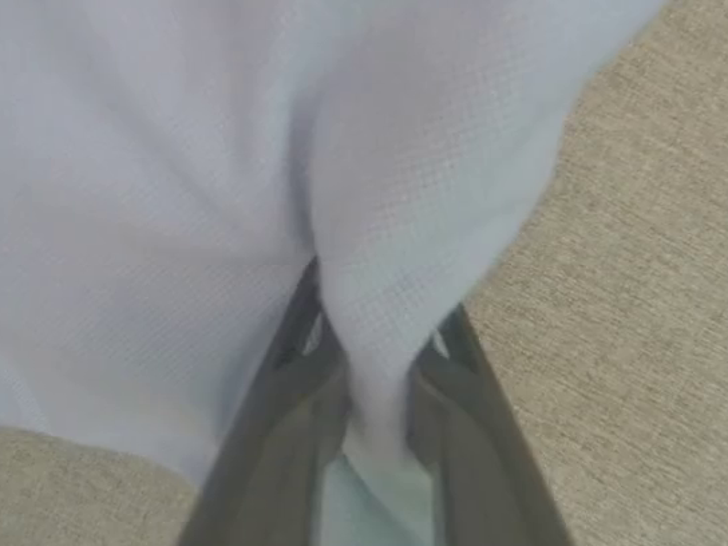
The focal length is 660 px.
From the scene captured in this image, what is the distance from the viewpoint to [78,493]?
0.637 ft

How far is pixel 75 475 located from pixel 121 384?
4.2 cm

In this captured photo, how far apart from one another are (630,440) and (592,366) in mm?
23

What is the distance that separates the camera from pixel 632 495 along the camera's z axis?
0.185 meters

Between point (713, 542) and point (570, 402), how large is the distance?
0.056 m

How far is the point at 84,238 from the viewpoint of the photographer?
0.527 feet

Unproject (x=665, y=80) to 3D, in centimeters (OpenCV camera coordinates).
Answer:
(7.9, -5.0, 17.0)

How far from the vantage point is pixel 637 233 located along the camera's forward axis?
17.4 centimetres

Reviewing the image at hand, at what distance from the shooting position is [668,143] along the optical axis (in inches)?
6.76

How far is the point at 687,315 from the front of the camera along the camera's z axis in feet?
0.580

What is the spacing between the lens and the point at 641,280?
17.5 cm

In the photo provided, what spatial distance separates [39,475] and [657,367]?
17.5cm

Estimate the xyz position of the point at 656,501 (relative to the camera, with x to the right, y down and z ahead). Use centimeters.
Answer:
(7.9, 6.1, 18.5)

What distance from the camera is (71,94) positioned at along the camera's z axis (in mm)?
155

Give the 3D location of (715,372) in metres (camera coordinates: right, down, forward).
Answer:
(0.093, 0.026, 0.179)

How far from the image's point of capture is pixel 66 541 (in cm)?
19.9
